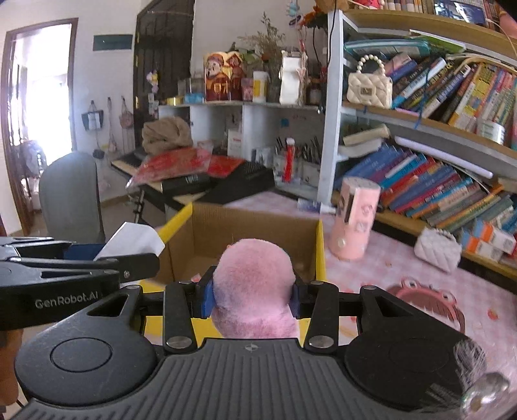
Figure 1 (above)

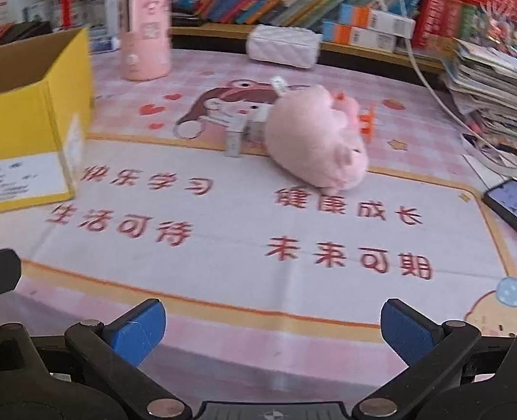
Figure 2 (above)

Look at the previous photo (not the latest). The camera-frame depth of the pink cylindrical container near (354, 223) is 44.3 centimeters.
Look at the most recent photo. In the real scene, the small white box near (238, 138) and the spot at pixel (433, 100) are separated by 40.7 centimeters, point to point.
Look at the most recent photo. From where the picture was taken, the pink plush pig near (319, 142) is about 30.2 centimeters away.
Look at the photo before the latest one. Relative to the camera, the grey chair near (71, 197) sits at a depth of 98.4 centimeters.
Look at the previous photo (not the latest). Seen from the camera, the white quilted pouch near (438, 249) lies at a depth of 42.4 centimeters.
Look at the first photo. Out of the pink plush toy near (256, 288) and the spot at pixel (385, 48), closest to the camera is the pink plush toy near (256, 288).
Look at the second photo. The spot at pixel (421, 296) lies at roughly 24.3 centimeters from the camera.
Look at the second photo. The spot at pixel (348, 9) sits 59.0 centimeters from the camera.
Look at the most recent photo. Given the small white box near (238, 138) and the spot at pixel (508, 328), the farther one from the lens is the small white box near (238, 138).
